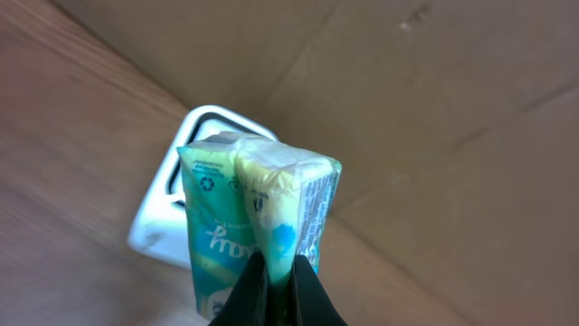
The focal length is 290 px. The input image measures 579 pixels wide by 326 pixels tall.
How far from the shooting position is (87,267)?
23.5 cm

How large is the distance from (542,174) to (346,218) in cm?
19.8

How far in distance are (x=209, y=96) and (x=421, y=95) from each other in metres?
0.217

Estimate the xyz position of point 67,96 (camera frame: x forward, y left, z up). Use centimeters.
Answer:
(28.6, 21.6, 6.4)

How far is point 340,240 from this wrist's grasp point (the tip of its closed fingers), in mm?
278

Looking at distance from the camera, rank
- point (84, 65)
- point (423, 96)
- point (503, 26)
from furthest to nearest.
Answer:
point (84, 65)
point (423, 96)
point (503, 26)

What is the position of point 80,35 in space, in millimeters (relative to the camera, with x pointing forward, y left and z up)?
(321, 229, 139)

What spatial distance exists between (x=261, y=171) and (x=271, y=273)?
0.029 metres

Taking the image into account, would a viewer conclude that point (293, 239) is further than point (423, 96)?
No

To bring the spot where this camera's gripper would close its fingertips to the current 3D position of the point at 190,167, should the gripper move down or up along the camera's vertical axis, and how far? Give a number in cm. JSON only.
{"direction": "up", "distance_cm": 3.3}

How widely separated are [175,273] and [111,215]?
78 millimetres

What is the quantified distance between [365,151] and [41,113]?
30.6cm

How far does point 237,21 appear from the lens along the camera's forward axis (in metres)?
0.250

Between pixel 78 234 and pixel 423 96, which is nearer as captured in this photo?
pixel 423 96

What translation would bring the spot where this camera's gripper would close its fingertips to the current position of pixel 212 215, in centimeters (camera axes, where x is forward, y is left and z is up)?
(0.7, 2.6, 1.6)

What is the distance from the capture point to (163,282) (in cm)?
25.4

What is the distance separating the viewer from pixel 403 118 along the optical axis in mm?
238

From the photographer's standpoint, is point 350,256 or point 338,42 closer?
point 338,42

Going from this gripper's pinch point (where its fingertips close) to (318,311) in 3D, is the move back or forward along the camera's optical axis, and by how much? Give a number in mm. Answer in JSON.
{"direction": "back", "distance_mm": 35}

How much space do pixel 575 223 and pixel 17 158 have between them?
45.8 cm

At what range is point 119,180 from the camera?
0.275 meters

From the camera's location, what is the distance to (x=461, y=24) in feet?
0.580

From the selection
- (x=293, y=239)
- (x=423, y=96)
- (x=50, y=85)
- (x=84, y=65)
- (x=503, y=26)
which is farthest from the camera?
(x=84, y=65)

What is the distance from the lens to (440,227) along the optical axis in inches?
11.87

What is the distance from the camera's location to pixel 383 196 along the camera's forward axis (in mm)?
310

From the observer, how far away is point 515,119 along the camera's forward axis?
0.199 metres

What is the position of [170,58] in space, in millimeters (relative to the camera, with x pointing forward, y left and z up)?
(318, 127, 112)
